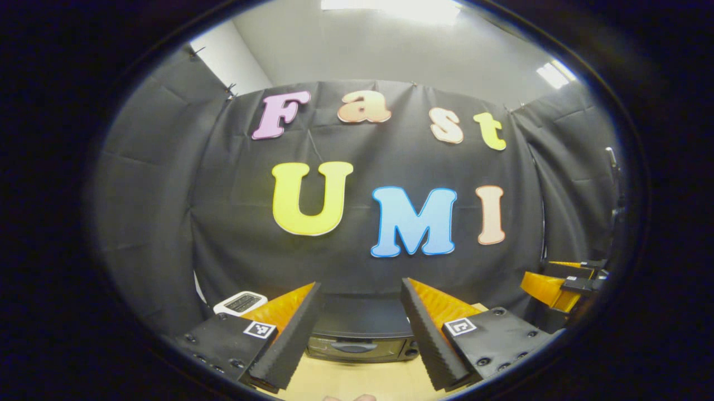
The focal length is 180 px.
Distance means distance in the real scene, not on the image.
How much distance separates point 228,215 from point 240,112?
719mm

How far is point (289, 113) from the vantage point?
2.554ft

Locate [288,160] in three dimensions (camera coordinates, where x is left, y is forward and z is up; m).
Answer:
(0.314, 0.749, 0.239)

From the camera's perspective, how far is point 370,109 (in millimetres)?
766

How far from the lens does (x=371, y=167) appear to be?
0.737 meters

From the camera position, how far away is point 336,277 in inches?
27.61

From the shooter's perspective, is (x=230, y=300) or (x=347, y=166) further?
(x=347, y=166)

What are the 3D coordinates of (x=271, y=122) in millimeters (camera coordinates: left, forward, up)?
(453, 777, 507)

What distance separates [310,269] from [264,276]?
0.246 m

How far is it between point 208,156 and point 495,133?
1.670m

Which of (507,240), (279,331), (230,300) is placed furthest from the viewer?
(507,240)

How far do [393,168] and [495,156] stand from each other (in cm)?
61.4

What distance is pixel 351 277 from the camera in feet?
2.293

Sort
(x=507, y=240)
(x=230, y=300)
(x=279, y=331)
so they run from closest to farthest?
1. (x=279, y=331)
2. (x=230, y=300)
3. (x=507, y=240)

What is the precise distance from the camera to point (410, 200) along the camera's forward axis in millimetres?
717

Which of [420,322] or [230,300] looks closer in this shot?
[420,322]

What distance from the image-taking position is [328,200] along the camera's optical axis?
71.4cm

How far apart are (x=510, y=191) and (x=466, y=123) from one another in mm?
485

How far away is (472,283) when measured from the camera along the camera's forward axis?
0.666 metres

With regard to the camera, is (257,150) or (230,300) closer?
(230,300)

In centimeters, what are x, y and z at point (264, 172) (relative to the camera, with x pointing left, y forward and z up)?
(43.2, 74.0, 17.5)

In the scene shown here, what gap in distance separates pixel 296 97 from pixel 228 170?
580 mm

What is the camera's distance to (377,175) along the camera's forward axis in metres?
0.732
